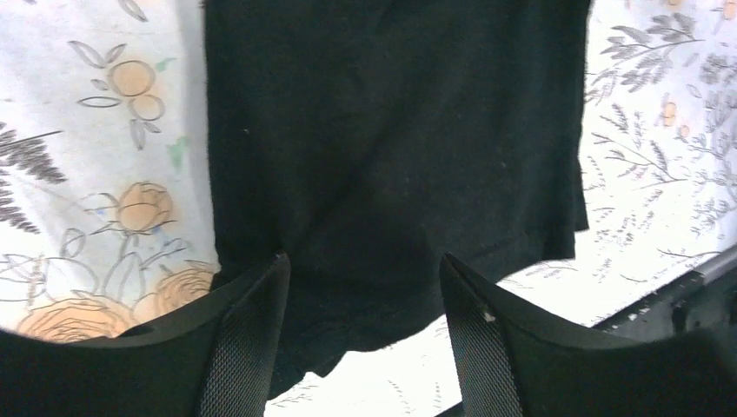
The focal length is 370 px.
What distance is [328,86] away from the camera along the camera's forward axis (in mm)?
141

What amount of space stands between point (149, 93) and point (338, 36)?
0.07m

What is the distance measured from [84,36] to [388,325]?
158 mm

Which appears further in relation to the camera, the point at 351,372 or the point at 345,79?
the point at 351,372

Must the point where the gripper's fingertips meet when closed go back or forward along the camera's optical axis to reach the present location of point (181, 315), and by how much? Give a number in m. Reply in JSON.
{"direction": "back", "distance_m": 0.064}

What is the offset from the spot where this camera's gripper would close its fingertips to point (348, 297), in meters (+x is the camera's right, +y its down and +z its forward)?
(-0.007, 0.019, 0.015)

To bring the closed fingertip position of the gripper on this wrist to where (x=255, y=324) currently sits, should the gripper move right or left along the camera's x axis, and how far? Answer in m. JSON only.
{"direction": "left", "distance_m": 0.031}

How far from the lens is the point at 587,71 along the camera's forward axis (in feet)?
0.61

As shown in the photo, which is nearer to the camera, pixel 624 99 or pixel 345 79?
pixel 345 79

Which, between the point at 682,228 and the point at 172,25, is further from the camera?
the point at 682,228

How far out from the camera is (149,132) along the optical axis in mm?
128

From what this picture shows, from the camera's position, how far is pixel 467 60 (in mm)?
160

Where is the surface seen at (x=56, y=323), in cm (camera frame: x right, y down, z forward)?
(-11.1, 3.9, 13.1)

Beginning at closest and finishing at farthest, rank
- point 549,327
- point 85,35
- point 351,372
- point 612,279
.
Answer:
1. point 549,327
2. point 85,35
3. point 351,372
4. point 612,279

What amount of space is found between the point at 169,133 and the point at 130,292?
0.06m

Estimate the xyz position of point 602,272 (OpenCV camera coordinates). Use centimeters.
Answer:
(14.0, 3.6, 22.3)

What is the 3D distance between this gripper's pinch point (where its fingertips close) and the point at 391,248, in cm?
1.9

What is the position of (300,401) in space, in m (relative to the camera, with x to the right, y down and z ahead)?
(-0.032, 0.087, 0.171)

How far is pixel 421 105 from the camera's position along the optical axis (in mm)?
157

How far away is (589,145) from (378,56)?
0.13m

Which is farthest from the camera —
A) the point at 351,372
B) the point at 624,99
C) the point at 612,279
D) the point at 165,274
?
the point at 612,279

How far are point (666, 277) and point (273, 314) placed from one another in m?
0.26

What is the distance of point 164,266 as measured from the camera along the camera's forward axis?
0.14 m

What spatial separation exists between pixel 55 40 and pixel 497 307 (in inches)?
5.96

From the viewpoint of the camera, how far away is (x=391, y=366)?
0.604 ft

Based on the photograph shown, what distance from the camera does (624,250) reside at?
8.87 inches

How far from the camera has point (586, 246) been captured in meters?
0.21
